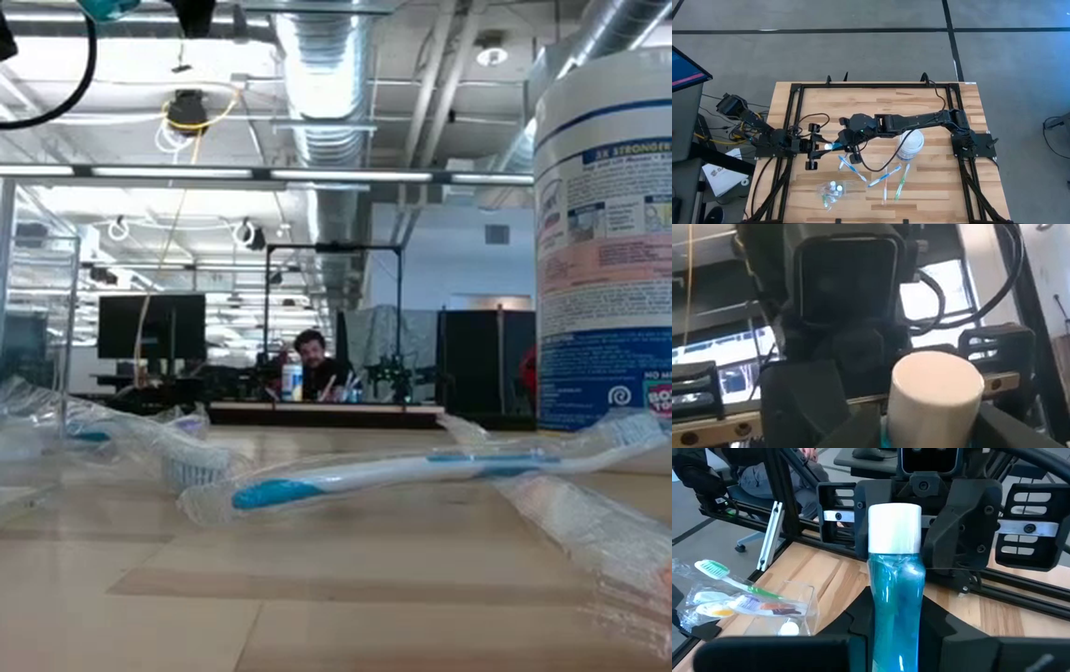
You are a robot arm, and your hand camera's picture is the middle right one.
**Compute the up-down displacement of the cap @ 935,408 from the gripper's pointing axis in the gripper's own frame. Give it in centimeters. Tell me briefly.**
You need 1.2 centimetres up.

